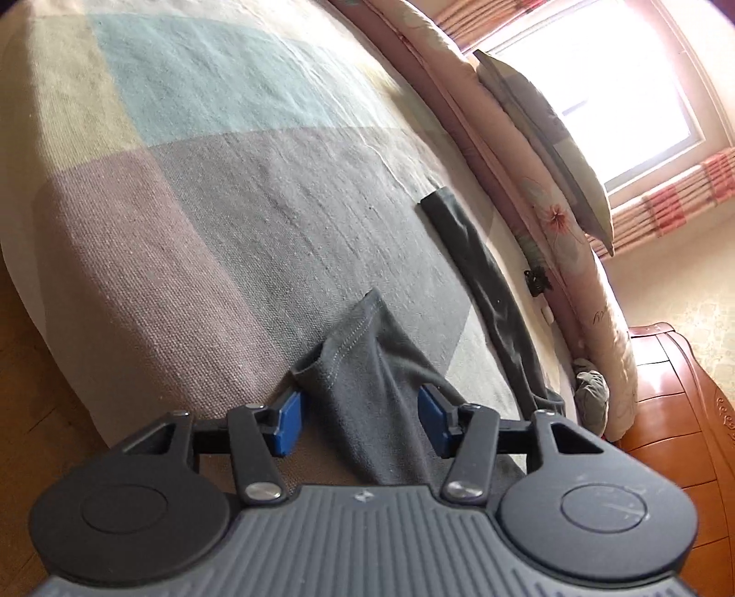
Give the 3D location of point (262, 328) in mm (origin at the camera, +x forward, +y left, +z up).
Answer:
(161, 49, -9)

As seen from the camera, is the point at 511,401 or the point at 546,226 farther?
the point at 546,226

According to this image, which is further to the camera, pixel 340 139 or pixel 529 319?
pixel 529 319

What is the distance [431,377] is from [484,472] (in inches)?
6.18

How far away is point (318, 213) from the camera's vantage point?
228 mm

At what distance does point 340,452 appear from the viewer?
0.152 meters

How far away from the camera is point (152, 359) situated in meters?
0.115

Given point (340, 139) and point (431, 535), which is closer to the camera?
point (431, 535)

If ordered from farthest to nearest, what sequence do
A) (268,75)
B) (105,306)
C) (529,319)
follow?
(529,319) → (268,75) → (105,306)

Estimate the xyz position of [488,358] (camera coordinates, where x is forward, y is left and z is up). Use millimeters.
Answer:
(353, -136, -53)

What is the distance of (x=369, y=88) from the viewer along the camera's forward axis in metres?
0.472

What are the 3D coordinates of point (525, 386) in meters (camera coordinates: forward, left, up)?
(0.379, -0.198, -0.094)

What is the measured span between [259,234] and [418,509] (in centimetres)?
16.4

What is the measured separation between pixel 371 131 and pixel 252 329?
1.069ft

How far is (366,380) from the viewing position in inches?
7.01

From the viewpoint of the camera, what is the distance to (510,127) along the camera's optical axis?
30.28 inches

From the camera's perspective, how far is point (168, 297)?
129mm

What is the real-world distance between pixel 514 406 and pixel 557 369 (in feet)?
1.354

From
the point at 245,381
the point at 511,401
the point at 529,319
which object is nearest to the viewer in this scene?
the point at 245,381

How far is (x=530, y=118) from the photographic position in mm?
764

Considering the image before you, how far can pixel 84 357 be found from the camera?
3.93 inches

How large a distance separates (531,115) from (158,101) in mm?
945

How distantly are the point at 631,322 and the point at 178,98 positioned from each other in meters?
2.482
